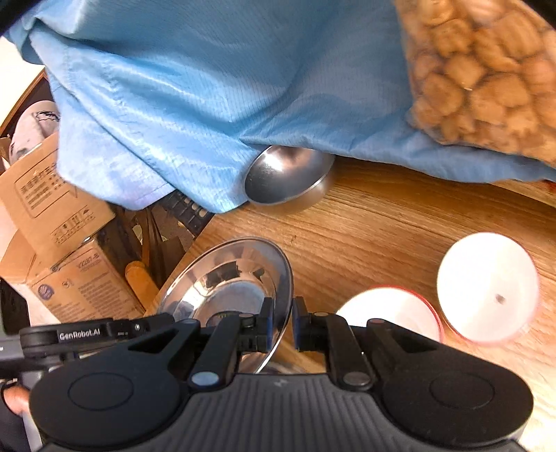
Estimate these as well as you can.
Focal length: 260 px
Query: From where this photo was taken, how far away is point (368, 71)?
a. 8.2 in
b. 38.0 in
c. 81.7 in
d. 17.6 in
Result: a
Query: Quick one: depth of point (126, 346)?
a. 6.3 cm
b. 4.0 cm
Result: a
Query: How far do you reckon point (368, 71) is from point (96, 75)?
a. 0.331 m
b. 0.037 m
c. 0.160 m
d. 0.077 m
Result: a
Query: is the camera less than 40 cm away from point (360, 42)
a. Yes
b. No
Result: a
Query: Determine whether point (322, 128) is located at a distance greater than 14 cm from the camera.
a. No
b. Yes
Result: b
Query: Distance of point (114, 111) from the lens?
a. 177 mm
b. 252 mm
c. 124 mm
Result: b
